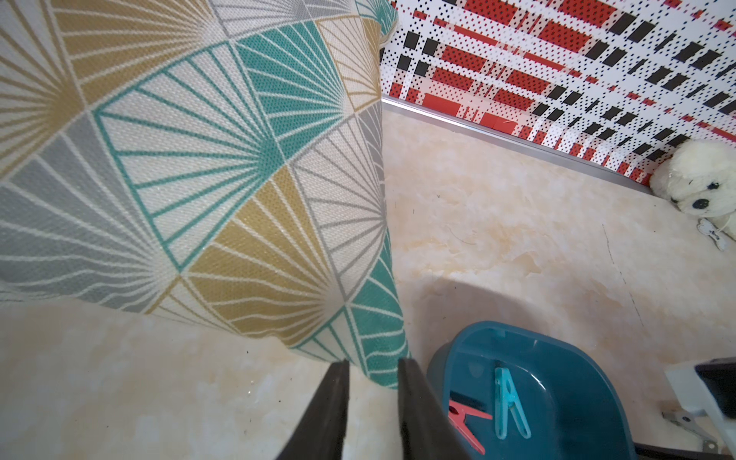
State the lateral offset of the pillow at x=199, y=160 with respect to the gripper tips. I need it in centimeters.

left by 8.1

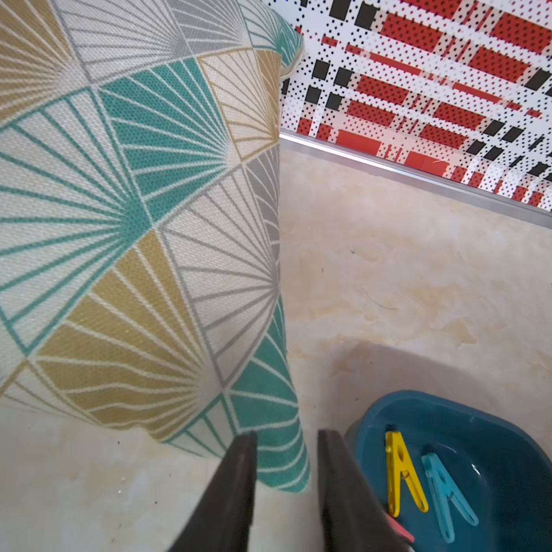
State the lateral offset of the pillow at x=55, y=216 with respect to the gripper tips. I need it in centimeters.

left by 9.5

